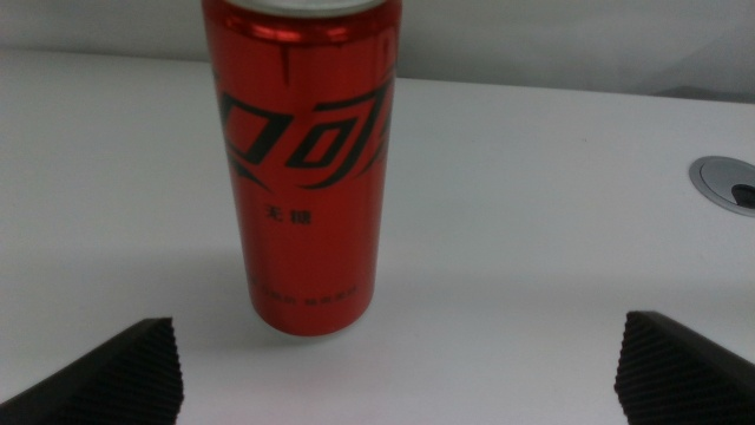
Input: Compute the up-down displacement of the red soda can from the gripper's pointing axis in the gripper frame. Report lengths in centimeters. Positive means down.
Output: -6.3
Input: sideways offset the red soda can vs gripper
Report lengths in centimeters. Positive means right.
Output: -2.5
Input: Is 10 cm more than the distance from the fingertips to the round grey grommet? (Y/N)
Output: N
